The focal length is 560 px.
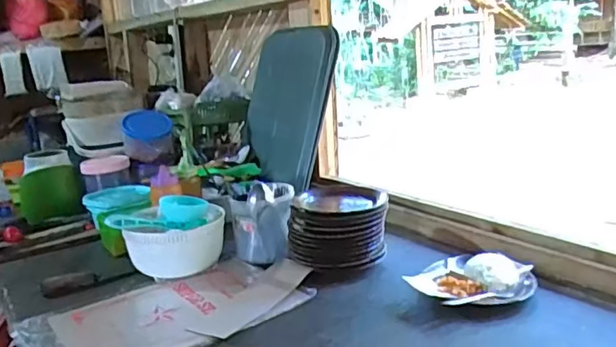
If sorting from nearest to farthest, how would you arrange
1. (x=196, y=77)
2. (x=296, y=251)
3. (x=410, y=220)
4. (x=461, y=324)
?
(x=461, y=324), (x=296, y=251), (x=410, y=220), (x=196, y=77)

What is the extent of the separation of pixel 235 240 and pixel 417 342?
0.501 meters

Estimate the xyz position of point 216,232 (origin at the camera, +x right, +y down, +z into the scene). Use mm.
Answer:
(-185, 119, 1123)

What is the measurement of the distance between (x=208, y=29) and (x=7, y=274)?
1.256m

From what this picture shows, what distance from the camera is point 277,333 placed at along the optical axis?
847 mm

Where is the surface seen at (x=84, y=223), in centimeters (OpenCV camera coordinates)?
(-58.4, 13.0, 144.8)

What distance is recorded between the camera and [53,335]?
36.17 inches

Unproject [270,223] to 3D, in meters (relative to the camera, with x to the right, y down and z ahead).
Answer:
(-0.077, 0.104, 1.161)

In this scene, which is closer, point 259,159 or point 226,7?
point 259,159

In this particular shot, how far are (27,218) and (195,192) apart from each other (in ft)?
1.787

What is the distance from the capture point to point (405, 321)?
2.912 feet

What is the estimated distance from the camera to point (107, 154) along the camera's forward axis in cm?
164.5

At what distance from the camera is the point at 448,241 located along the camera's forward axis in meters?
1.234

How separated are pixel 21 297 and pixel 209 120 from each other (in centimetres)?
75.0

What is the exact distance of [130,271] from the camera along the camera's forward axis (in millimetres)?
1180

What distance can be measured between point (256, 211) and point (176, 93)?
2.530 ft

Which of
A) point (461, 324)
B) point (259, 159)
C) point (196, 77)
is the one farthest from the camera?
point (196, 77)

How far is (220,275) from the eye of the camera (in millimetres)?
1129

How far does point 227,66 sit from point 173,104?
1.334 ft

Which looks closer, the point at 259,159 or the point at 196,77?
the point at 259,159

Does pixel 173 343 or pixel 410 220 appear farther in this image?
pixel 410 220

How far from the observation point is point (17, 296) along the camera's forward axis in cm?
109.1

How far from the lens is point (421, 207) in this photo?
1.284m
